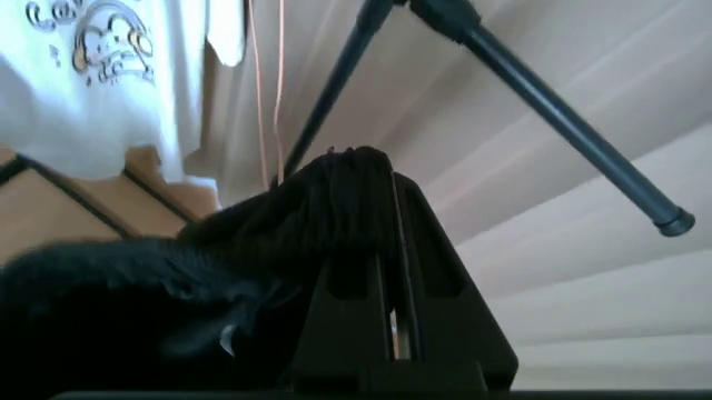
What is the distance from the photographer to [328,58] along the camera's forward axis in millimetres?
666

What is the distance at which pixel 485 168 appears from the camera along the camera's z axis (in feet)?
2.04

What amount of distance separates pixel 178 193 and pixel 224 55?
77.0cm

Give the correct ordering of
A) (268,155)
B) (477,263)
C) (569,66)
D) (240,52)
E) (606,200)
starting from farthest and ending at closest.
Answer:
(268,155)
(477,263)
(240,52)
(606,200)
(569,66)

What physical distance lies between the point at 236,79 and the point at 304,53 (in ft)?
0.54

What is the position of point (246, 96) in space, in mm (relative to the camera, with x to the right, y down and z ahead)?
(-227, -220, 785)

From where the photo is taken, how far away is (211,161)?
121.7 cm

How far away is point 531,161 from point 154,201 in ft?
3.89

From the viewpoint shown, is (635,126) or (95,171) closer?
(635,126)

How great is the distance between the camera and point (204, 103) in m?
0.93

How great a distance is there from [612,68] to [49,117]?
36.22 inches

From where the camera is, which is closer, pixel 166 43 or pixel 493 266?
pixel 166 43

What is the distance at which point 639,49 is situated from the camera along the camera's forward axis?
38.5 cm

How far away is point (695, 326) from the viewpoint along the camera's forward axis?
2.066 ft

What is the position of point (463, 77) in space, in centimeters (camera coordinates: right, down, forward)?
(17.0, -18.3, 55.0)

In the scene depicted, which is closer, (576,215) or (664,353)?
(576,215)

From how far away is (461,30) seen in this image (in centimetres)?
26.2

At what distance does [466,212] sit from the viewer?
72.6cm

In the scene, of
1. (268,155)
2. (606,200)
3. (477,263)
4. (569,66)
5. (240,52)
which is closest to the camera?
(569,66)

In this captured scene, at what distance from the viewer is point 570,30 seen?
1.356ft

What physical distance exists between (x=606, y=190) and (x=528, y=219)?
0.450 ft

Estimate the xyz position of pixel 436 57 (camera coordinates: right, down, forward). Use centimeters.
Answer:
(13.2, -21.8, 56.0)

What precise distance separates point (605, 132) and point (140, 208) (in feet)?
4.26
